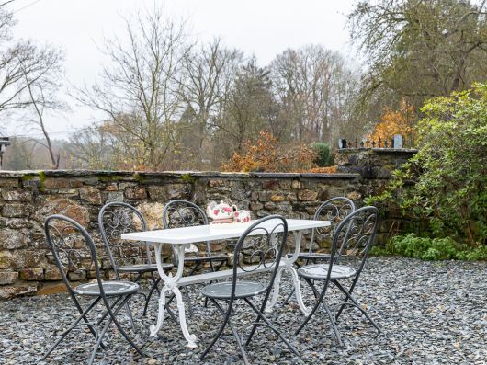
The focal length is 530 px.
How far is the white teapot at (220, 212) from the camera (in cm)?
336.3
